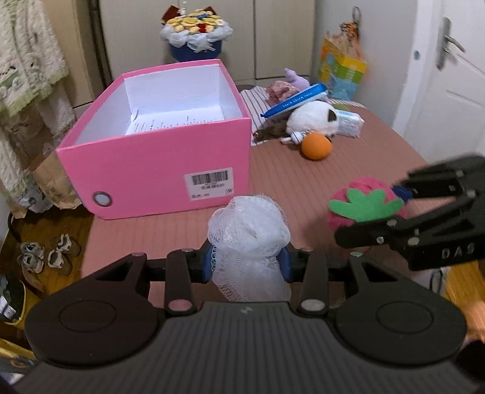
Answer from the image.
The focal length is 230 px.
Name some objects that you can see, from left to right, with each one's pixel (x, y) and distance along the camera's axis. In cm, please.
- shoe: [64, 244]; 87.6 cm
- pink cardboard box: [162, 139]; 18.9 cm
- flower bouquet: [199, 35]; 63.1 cm
- purple plush toy: [298, 82]; 42.3 cm
- orange fruit: [315, 146]; 31.5 cm
- blue flat package: [318, 91]; 32.6 cm
- white plush toy: [320, 117]; 32.2 cm
- colorful shopping bag: [342, 73]; 75.1 cm
- white tissue pack: [350, 124]; 36.9 cm
- pink plush strawberry: [366, 185]; 16.9 cm

